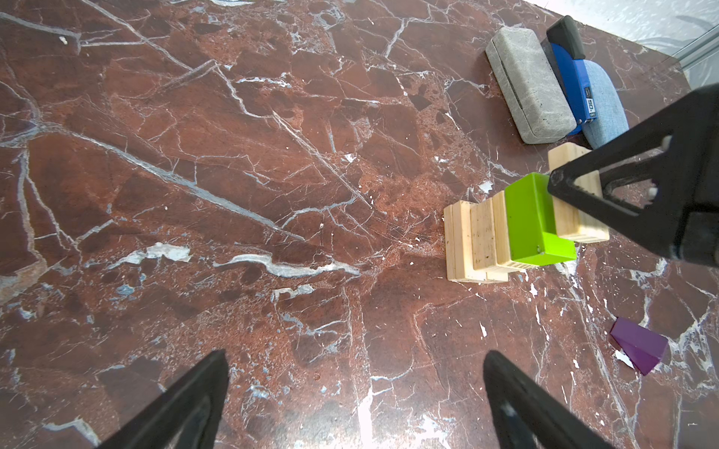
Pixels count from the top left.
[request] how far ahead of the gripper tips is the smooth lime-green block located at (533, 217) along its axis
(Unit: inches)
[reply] 4.2 inches.
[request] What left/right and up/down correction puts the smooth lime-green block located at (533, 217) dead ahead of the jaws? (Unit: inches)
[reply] Right 5.2 inches and up 0.3 inches.
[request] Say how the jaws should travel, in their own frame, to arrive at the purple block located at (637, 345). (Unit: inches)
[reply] Right 12.6 inches, down 6.1 inches and forward 5.2 inches.
